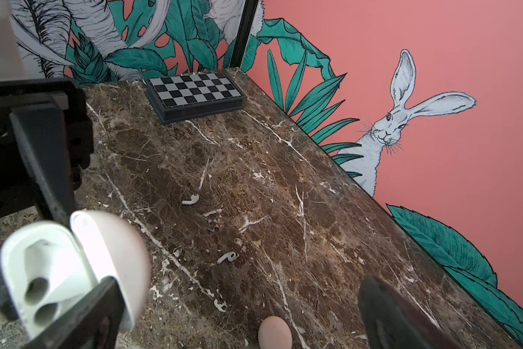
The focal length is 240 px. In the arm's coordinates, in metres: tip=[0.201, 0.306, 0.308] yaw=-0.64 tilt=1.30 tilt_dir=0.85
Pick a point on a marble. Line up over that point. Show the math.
Marble: pixel (281, 210)
Spot straight below the gripper: below the picture
Error right in the picture ≈ 0.178 m
Error up in the picture ≈ 0.257 m
Picture right, in the arm's axes = (cos(yaw), sin(yaw)) = (cos(-0.64), sin(-0.64)) = (0.802, -0.597)
Picture up, in the arm's axes = (-sin(yaw), cos(yaw)) = (0.597, 0.802)
Move = error right × picture right + error up × picture up = 0.178 × (0.802, -0.597) + 0.257 × (0.597, 0.802) = (0.296, 0.100) m
Goal = tip + move = (0.201, 0.306) + (0.296, 0.100) = (0.497, 0.406) m
Distance to move = √(0.296² + 0.100²) = 0.312 m
Lined up already (within 0.02 m)? 0.312 ≥ 0.02, so no
